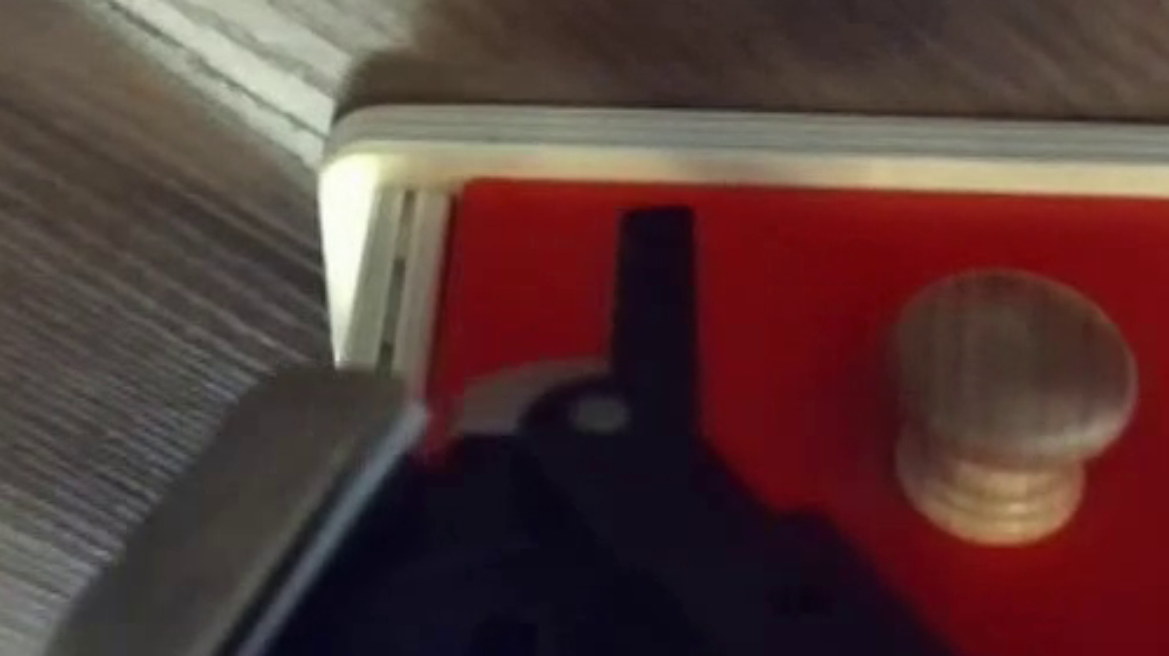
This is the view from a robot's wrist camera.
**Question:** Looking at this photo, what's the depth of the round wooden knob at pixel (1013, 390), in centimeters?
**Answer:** About 17.7 centimeters.

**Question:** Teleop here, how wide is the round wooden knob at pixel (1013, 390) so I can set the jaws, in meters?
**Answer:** About 0.026 meters.

